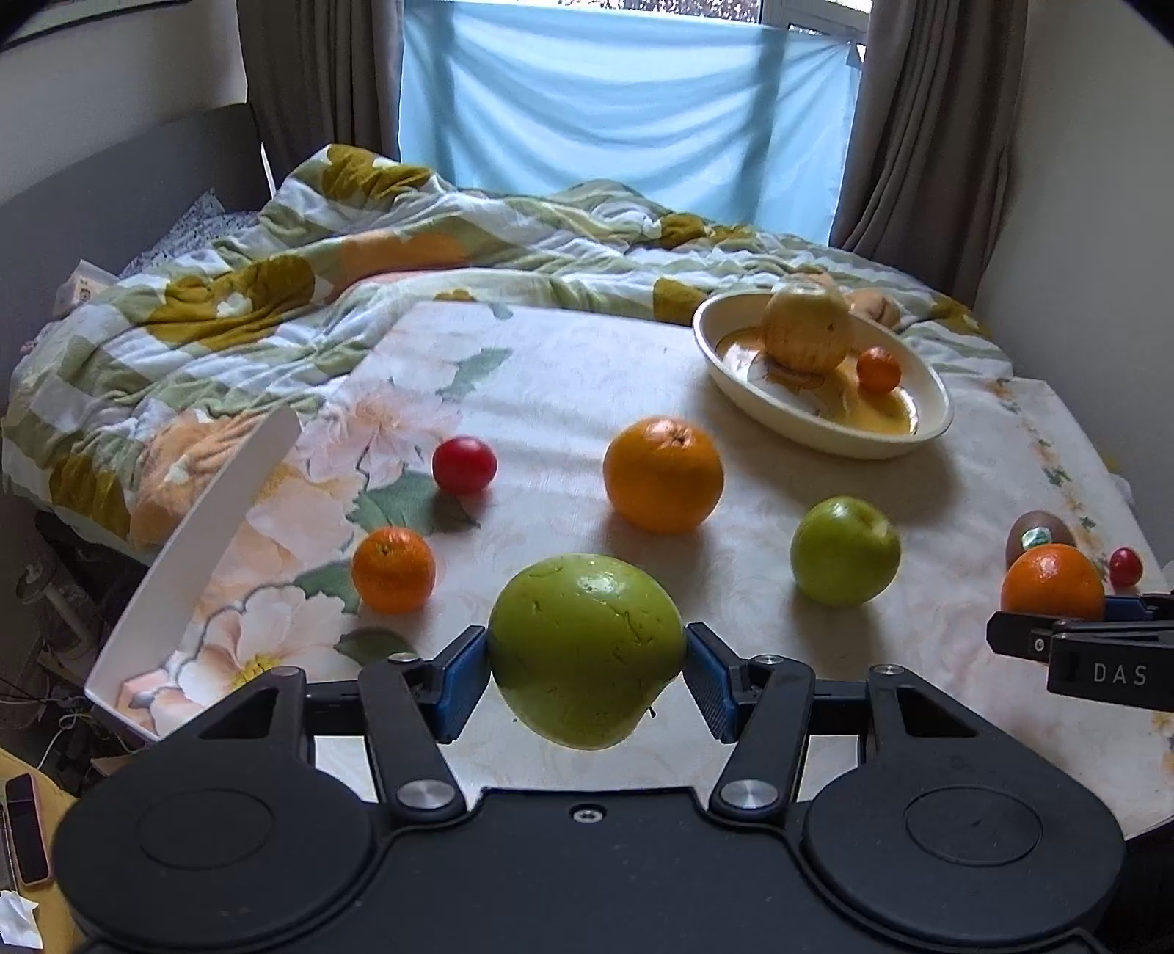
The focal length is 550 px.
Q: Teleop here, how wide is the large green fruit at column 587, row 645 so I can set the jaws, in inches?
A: approximately 1.7 in
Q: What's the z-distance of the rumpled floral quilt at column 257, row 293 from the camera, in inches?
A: approximately 29.6 in
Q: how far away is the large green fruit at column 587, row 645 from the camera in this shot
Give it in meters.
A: approximately 0.116 m
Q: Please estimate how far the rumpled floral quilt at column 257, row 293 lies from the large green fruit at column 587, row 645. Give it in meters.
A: approximately 0.941 m
